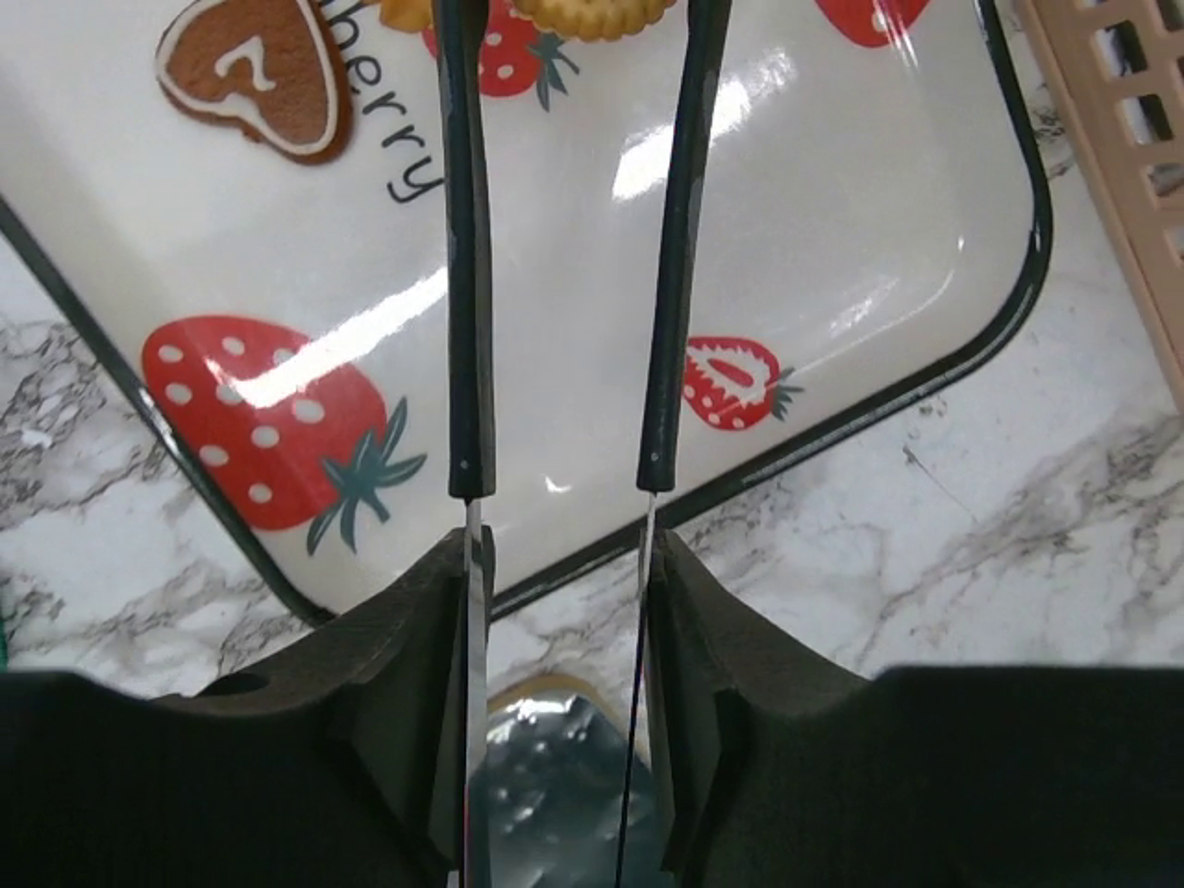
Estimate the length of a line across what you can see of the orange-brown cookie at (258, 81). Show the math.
Real size ≈ 4.8 cm
Endpoints: (160, 81), (345, 81)
Size in pixels = 345 - 160 = 185 px
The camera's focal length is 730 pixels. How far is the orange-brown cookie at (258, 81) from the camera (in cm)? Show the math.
Distance from the camera = focal length * real size / size in pixels = 730 * 4.8 / 185 = 18.9 cm
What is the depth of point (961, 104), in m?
0.21
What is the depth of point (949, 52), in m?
0.21
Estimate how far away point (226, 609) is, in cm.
24.6
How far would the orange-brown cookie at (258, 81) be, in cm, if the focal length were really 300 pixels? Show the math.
Distance from the camera = focal length * real size / size in pixels = 300 * 4.8 / 185 = 7.8 cm
